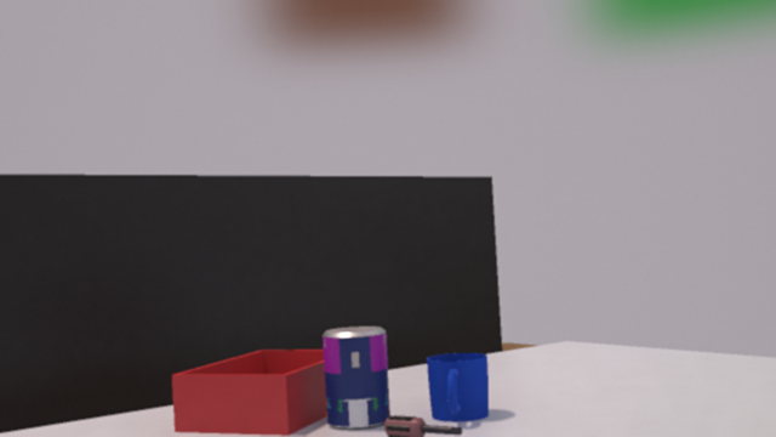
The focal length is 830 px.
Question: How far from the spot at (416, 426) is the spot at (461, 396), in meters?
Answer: 0.101

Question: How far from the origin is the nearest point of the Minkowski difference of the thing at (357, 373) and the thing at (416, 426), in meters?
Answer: 0.043

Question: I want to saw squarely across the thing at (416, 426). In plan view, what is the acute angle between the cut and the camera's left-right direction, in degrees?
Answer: 60

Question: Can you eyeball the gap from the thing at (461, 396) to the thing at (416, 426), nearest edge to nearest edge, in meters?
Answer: 0.048

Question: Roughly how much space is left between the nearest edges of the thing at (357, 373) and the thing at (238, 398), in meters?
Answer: 0.021

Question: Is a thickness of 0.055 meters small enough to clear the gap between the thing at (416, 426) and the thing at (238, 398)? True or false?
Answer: true

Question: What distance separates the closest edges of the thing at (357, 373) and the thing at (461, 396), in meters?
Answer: 0.048

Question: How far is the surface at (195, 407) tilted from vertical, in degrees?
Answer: 0

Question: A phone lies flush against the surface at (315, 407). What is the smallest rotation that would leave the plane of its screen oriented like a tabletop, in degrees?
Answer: 90

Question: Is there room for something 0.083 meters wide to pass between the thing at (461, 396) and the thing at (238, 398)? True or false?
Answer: true

